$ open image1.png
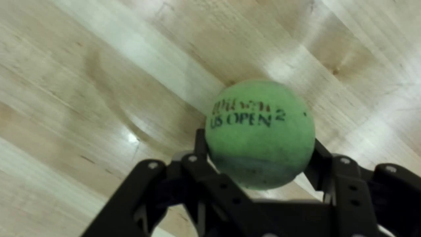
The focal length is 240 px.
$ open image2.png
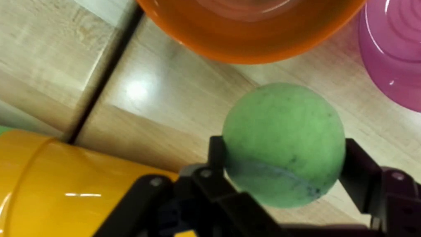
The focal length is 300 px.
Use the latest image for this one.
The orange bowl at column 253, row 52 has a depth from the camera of 15 cm.
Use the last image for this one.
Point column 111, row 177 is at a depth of 22 cm.
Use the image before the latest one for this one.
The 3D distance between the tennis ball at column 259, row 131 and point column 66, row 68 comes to 14 cm.
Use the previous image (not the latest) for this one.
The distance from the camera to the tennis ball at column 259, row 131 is 11 cm.
